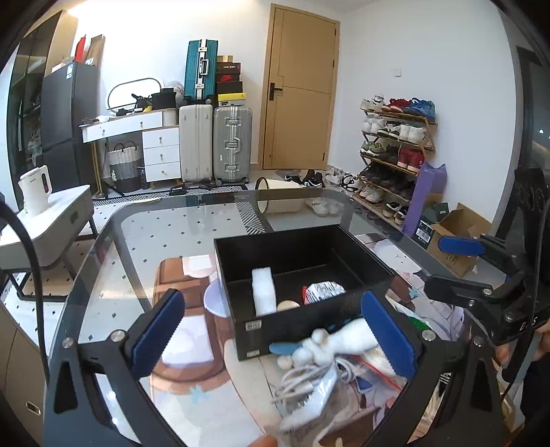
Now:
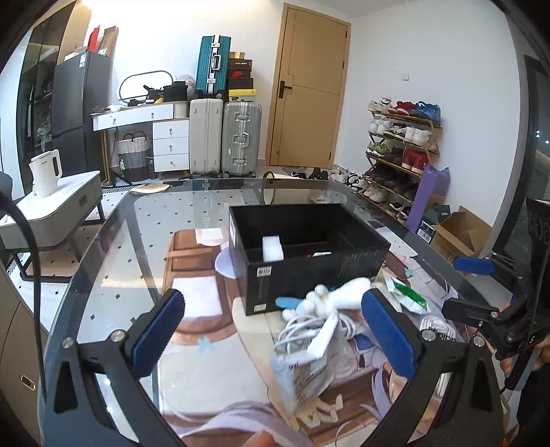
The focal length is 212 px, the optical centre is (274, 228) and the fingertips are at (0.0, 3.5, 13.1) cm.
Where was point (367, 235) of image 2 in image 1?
[370, 263]
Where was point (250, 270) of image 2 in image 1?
[237, 326]
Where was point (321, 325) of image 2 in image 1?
[320, 376]
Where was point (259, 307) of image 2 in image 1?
[252, 353]
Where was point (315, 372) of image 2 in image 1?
[314, 424]
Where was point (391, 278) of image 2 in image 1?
[395, 302]
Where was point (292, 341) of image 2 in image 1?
[289, 397]
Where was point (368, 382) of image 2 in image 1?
[369, 421]
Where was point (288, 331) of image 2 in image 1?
[284, 387]
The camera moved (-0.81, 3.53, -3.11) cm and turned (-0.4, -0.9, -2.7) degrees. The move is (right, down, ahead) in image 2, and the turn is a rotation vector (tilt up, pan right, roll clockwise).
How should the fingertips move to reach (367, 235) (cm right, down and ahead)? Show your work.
Match in image 1: (370, 263)
Lens distortion: too large to triangulate
Depth by eye: about 26.6 cm
Right of the camera: about 12.7 cm
Down from the camera: about 0.9 cm
Offset = (right, down, depth) - fingertips = (12.7, 0.9, 26.6) - (0.0, 3.5, 13.1) = (12.7, -2.6, 13.5) cm
Between the fingers? no
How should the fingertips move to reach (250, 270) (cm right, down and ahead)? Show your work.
Match in image 1: (237, 326)
Lens distortion: too large to triangulate
Depth by eye: about 17.9 cm
Right of the camera = (x - centre x) * depth / focal length = (250 - 274) * 17.9 / 212 = -2.0 cm
Down from the camera = (y - centre y) * depth / focal length = (270 - 228) * 17.9 / 212 = 3.5 cm
Offset = (right, down, depth) - fingertips = (-2.0, 3.5, 17.9) - (0.0, 3.5, 13.1) = (-2.0, 0.0, 4.8) cm
Between the fingers? no
